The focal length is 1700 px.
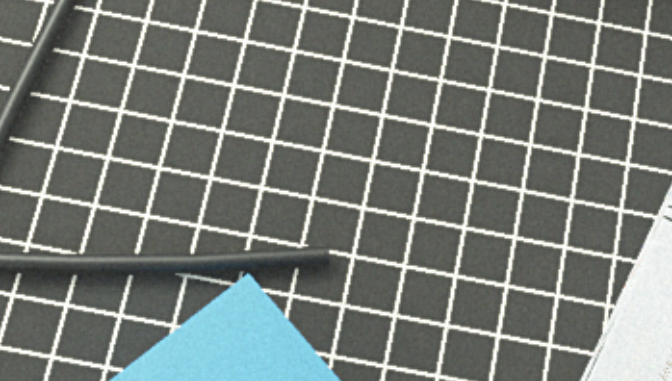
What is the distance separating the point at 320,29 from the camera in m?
0.56

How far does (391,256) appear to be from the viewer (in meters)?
0.53

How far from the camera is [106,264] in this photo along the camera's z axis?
52.1 cm

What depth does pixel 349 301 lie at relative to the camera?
526 millimetres
